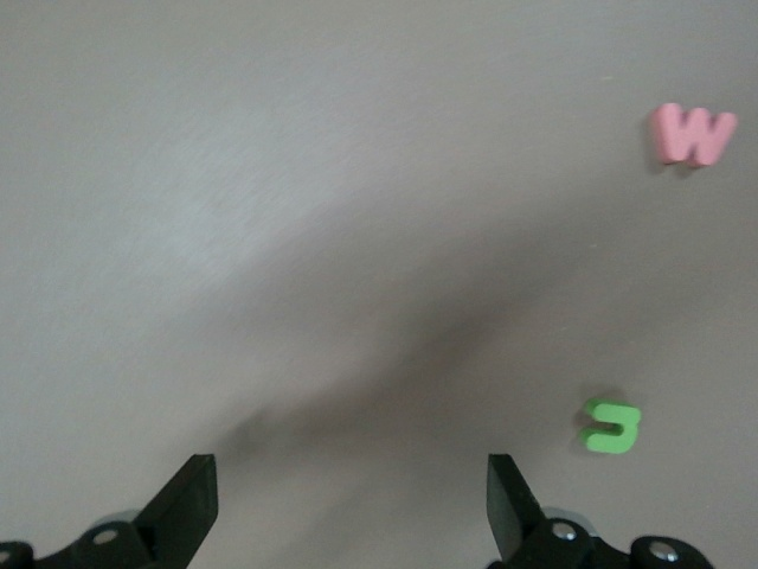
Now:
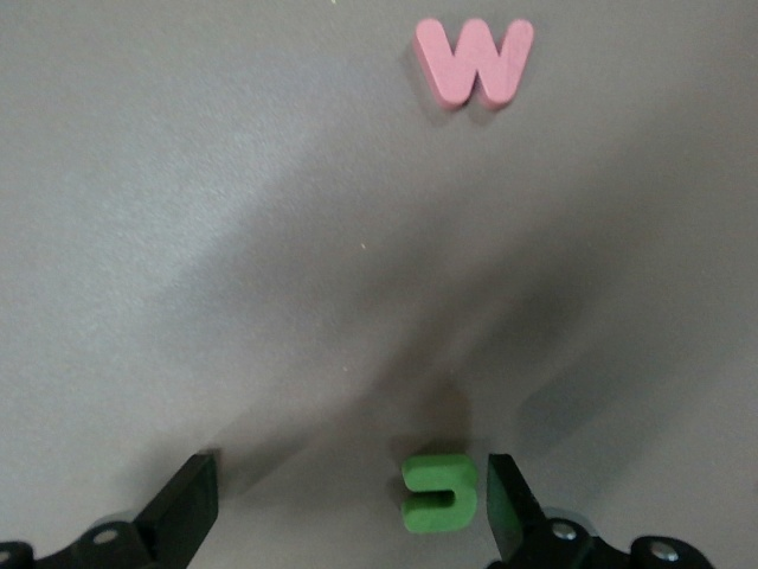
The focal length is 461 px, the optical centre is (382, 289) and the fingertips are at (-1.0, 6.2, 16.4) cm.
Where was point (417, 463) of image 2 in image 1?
[601, 402]
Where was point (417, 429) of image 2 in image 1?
[606, 379]
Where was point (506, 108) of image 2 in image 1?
[703, 168]
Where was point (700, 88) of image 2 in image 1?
out of view
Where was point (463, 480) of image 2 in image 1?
[632, 418]
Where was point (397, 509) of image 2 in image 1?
[575, 432]
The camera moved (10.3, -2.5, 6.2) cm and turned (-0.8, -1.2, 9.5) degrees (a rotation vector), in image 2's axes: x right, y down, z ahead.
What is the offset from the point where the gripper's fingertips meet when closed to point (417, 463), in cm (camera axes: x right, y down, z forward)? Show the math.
Match in image 1: (601, 402)
Lens distortion: small
With the camera's turn undone = (601, 402) rotated by (0.8, 1.2, -9.5) degrees = (628, 358)
Parallax in x = 628 - 417 = 211 px
Pixels from centre = 628 - 382 = 246 px
Depth = (focal length · move right - pixels from centre · move ahead) / parallax = (461 · 10.3 - 246 · 6.2) / 211 = (4748.3 - 1525.2) / 211 = 3223.1 / 211 = 15.3 cm
Right of the camera = (x - centre x) · depth / focal length = (417 - 382) · 15.3 / 461 = 1.2 cm
Down from the camera = (y - centre y) · depth / focal length = (463 - 289) · 15.3 / 461 = 5.8 cm
Offset = (right, down, depth) - fingertips = (1.2, 5.8, 15.3) - (-1.0, 6.2, 16.4) = (2.2, -0.4, -1.1) cm
Between the fingers? maybe
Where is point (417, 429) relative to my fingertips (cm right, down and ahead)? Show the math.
Match in image 1: (606, 379)
Lens distortion: small
With the camera's turn undone = (606, 379) rotated by (0.8, 1.2, -9.5) degrees = (629, 334)
Parallax in x = 629 - 417 = 212 px
Pixels from centre = 629 - 382 = 247 px
Depth = (focal length · move right - pixels from centre · move ahead) / parallax = (461 · 10.3 - 247 · 6.2) / 212 = (4748.3 - 1531.4) / 212 = 3216.9 / 212 = 15.2 cm
Right of the camera = (x - centre x) · depth / focal length = (417 - 382) · 15.2 / 461 = 1.2 cm
Down from the camera = (y - centre y) · depth / focal length = (429 - 289) · 15.2 / 461 = 4.6 cm
Offset = (right, down, depth) - fingertips = (1.2, 4.6, 15.2) - (-1.0, 6.2, 16.4) = (2.2, -1.6, -1.2) cm
Between the fingers? maybe
